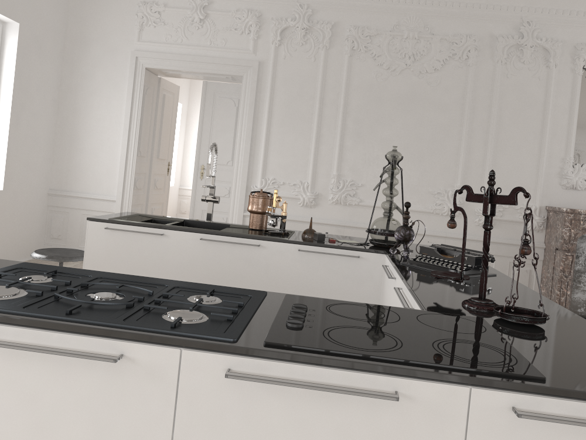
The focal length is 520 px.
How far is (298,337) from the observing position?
4.16 feet

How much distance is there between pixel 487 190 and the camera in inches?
72.0

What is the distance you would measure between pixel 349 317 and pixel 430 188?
4746 millimetres

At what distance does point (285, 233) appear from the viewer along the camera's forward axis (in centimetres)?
347

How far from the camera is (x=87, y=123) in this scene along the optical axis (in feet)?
20.6

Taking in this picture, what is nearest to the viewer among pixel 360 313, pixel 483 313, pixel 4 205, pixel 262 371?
pixel 262 371

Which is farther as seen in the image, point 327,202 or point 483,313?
point 327,202

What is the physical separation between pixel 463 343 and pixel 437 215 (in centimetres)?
480

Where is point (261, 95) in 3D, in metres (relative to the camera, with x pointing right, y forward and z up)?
(-0.37, 6.07, 1.48)

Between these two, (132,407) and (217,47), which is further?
(217,47)

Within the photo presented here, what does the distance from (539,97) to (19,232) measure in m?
6.09

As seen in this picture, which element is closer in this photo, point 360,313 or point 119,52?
point 360,313

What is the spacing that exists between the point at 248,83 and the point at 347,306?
486cm

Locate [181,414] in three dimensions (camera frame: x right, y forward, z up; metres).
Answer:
(-0.25, 1.19, -0.43)

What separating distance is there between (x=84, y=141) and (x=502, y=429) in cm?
614

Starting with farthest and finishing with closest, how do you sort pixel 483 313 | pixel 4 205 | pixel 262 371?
pixel 4 205
pixel 483 313
pixel 262 371

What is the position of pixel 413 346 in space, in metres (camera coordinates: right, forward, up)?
(0.29, 1.29, -0.31)

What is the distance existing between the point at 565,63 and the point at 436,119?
5.15 ft

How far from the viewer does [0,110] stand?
17.8ft

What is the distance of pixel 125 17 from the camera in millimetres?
6140

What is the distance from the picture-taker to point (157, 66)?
6145 mm

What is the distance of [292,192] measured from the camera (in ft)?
20.0

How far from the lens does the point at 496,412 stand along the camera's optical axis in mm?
1129
